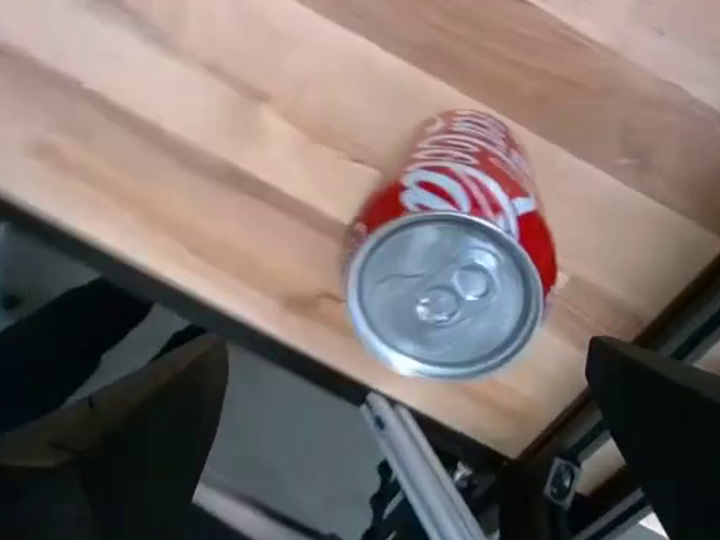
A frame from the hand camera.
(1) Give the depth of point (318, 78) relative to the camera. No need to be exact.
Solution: 228 millimetres
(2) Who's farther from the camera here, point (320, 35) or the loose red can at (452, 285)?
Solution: point (320, 35)
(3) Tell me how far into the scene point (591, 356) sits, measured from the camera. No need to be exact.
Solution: 107 millimetres
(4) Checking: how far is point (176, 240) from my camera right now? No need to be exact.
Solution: 291 millimetres
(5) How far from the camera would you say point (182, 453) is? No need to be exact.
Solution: 86 millimetres
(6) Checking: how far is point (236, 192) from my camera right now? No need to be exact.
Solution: 266 millimetres
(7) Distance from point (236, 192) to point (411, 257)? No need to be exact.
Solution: 167 millimetres
